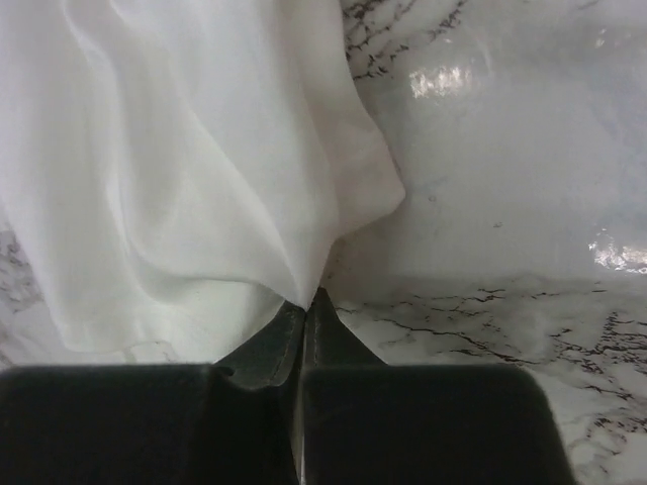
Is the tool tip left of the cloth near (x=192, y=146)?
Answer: No.
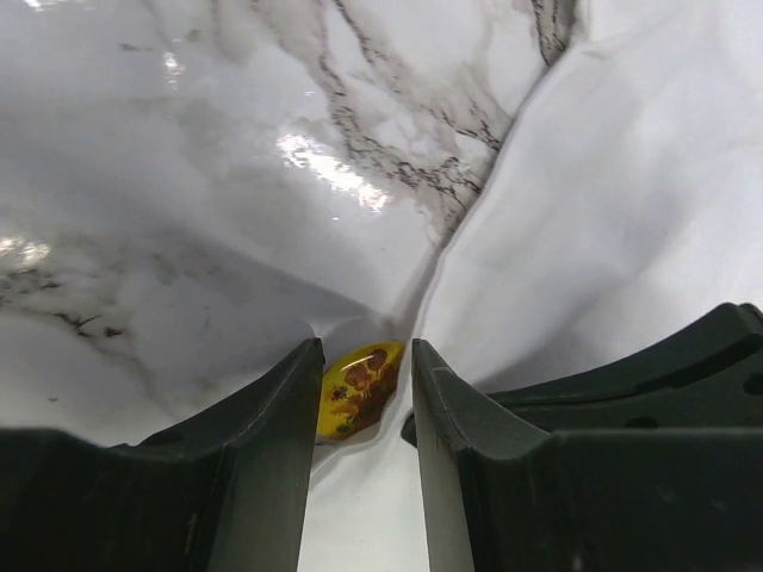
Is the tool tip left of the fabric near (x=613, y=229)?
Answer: Yes.
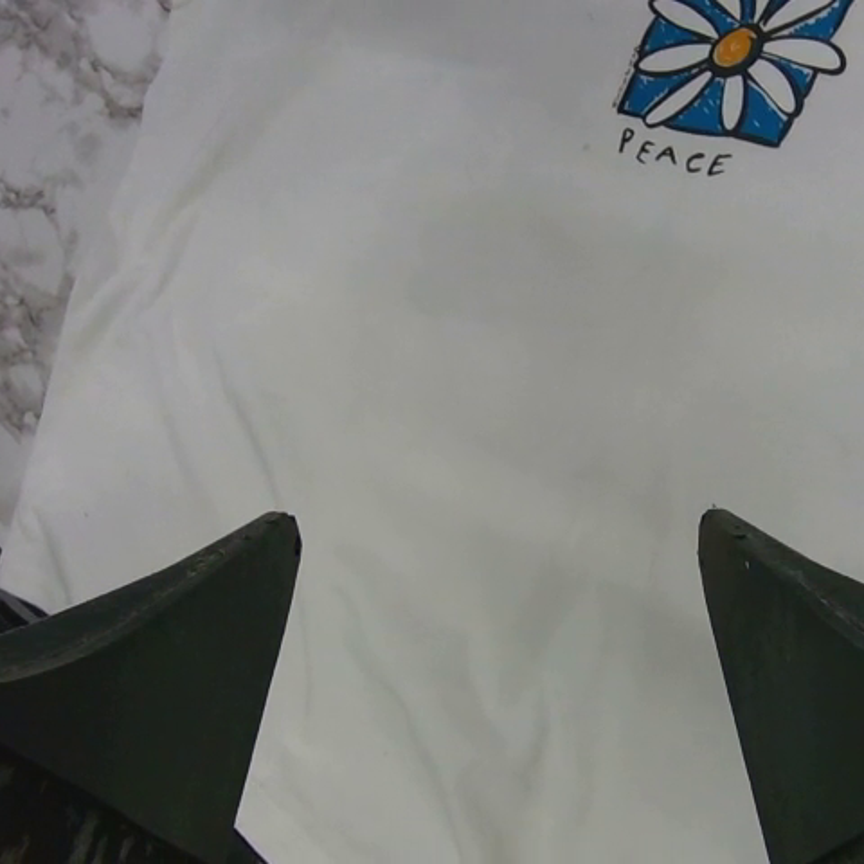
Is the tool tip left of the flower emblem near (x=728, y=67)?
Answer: Yes.
